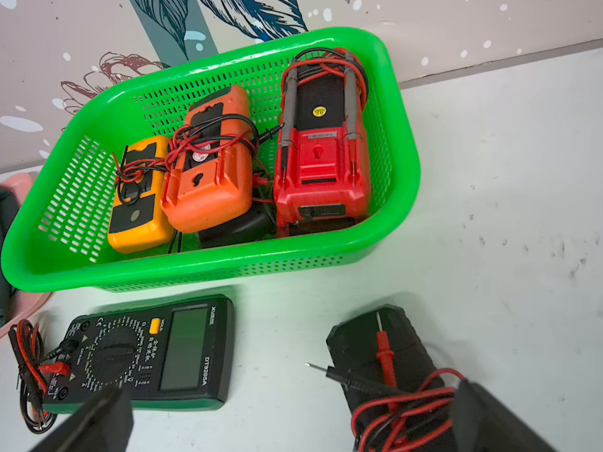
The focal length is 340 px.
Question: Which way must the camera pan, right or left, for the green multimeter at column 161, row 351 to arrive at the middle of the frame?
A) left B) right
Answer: A

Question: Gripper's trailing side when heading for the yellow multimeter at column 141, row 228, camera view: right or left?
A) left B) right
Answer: B

